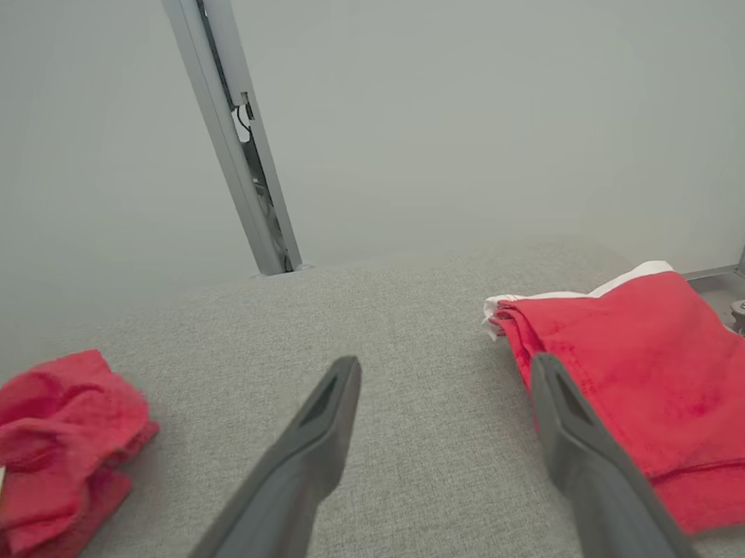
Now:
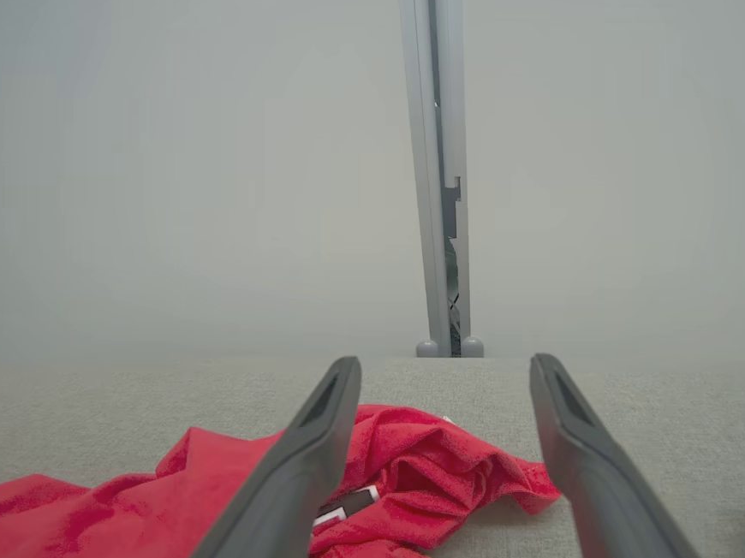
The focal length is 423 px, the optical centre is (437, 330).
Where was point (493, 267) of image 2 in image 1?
[307, 187]
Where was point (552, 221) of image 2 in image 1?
[355, 132]
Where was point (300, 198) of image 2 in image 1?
[63, 133]
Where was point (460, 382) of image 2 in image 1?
[267, 292]
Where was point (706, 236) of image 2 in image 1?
[496, 134]
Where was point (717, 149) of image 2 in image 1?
[490, 48]
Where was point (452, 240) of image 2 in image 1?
[256, 157]
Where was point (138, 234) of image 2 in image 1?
out of view
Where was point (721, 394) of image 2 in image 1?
[493, 259]
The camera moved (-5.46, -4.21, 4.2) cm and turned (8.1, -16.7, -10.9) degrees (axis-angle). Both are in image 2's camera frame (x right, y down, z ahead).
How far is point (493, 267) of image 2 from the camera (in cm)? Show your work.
Match in image 1: (307, 187)
Lens distortion: small
Corrected for the turn = (307, 187) rotated by (-8.1, 16.7, 10.9) degrees = (457, 246)
Parallax in x = 457 - 493 = -36 px
Pixels from centre = 457 - 437 = 20 px
Depth = (focal length × move right - pixels from centre × move ahead) / parallax = (423 × (-5.46) - 20 × 4.2) / (-36) = (-2309.58 - 84) / (-36) = -2393.58 / (-36) = 66.5 cm
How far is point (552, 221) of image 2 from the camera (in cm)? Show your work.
Match in image 1: (355, 132)
Lens distortion: small
Corrected for the turn = (355, 132) rotated by (-8.1, 16.7, 10.9) degrees = (511, 201)
Parallax in x = 511 - 552 = -41 px
Pixels from centre = 511 - 437 = 74 px
Depth = (focal length × move right - pixels from centre × move ahead) / parallax = (423 × (-5.46) - 74 × 4.2) / (-41) = (-2309.58 - 310.8) / (-41) = -2620.38 / (-41) = 63.9 cm
